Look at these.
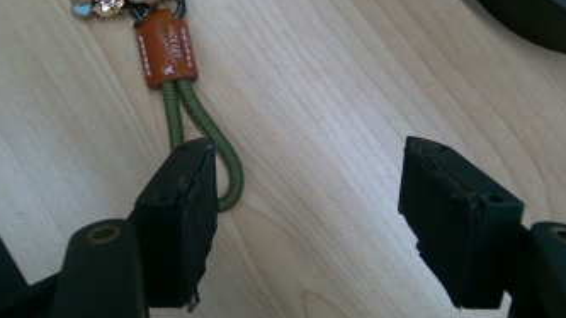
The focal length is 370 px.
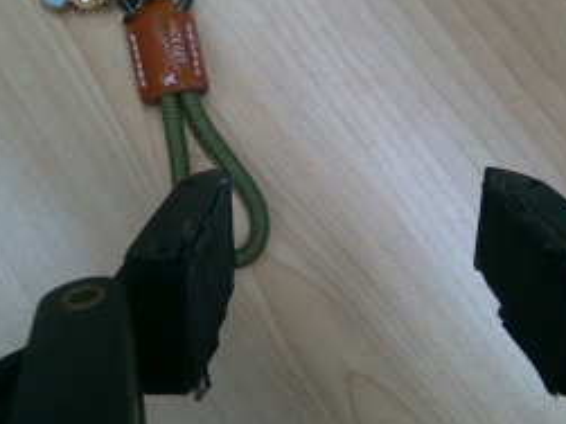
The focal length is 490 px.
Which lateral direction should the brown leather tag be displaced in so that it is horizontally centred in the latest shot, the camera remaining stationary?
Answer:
right
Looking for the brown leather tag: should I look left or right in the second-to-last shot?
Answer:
left
